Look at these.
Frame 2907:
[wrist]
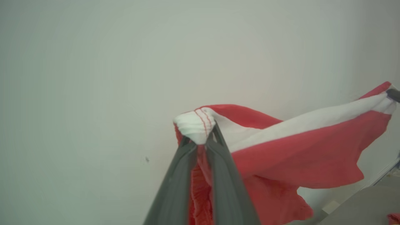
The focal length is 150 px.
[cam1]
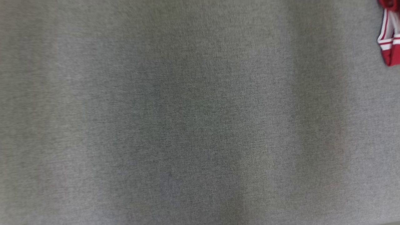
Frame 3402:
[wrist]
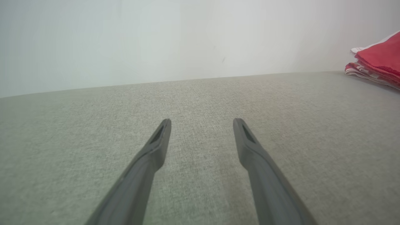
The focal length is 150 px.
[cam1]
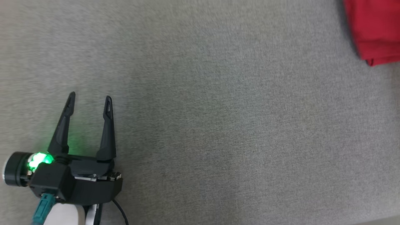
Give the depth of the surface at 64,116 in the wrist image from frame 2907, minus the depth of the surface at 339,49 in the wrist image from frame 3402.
-38.5 centimeters
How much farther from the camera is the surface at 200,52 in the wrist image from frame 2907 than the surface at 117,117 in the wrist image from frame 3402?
8.0 centimeters
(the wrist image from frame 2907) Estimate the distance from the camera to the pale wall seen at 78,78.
19.4 centimeters
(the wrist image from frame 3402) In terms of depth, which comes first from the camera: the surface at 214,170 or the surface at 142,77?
the surface at 214,170
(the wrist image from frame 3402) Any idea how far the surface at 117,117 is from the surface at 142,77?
31.1 centimeters
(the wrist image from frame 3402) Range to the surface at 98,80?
41.4 centimeters
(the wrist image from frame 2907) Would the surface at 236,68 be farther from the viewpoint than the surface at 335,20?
no
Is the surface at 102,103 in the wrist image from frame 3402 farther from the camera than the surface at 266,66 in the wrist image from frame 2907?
no
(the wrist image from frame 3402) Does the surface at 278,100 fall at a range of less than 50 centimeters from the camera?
yes
